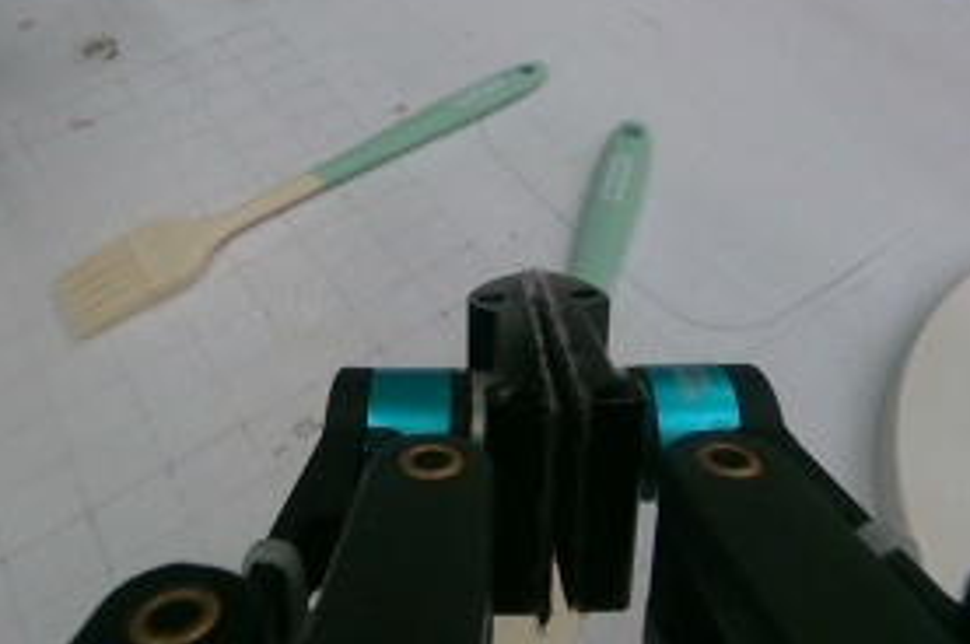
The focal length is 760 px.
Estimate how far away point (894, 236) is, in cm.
24.9
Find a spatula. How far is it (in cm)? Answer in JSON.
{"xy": [148, 264], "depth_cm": 25.9}
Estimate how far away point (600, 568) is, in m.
0.076
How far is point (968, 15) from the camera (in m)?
0.318
